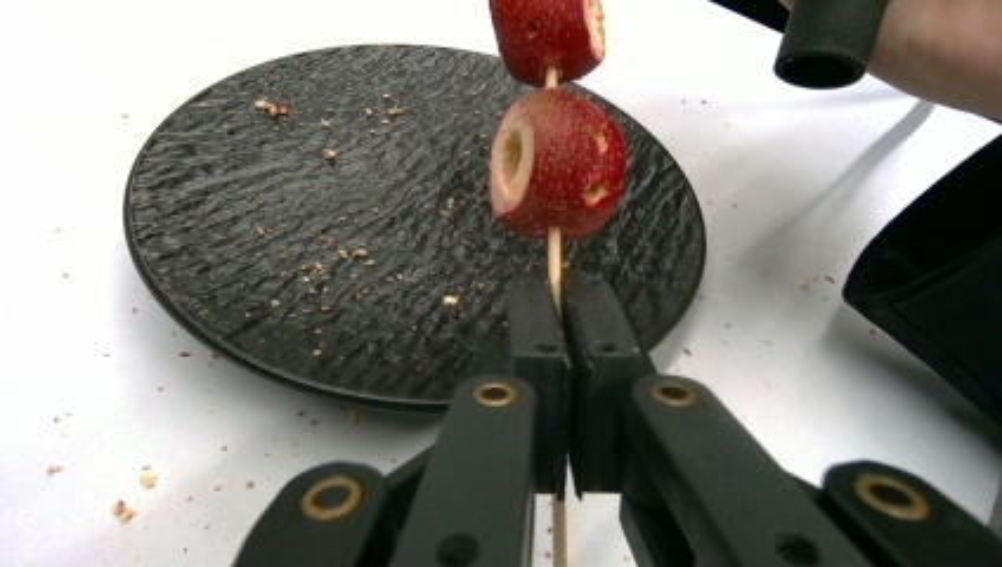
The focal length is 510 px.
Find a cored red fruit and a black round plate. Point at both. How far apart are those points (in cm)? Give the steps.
Cored red fruit: at (558, 147), depth ≈ 9.1 cm
Black round plate: at (329, 265), depth ≈ 17.1 cm
Offset across the image ≈ 7.0 cm
Depth offset = 17.1 − 9.1 = 8.0 cm
Straight-line distance = √(offset across the image² + depth offset²) = √(7.0² + 8.0²) = 10.6 cm
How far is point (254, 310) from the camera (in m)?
0.15
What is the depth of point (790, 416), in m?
0.17
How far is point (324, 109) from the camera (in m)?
0.23
